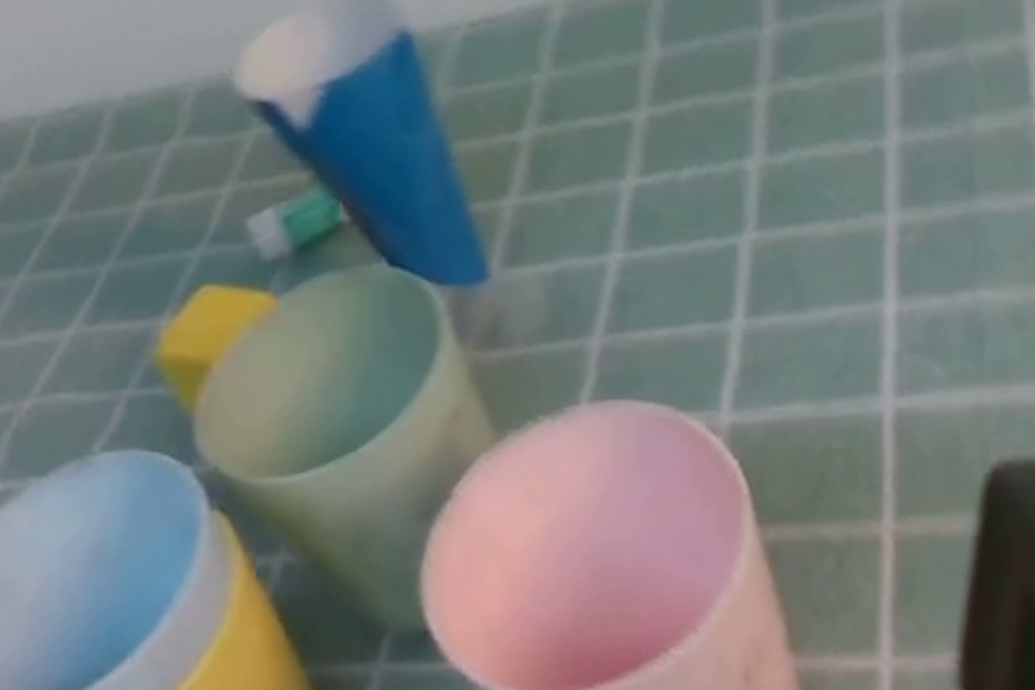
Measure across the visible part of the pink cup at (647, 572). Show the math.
Real span ≈ 7.9 cm
Opposite edges: (422, 572), (769, 572)
Apparent span = 769 - 422 = 347 px
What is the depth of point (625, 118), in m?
0.630
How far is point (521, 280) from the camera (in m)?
0.578
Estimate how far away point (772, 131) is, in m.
0.589
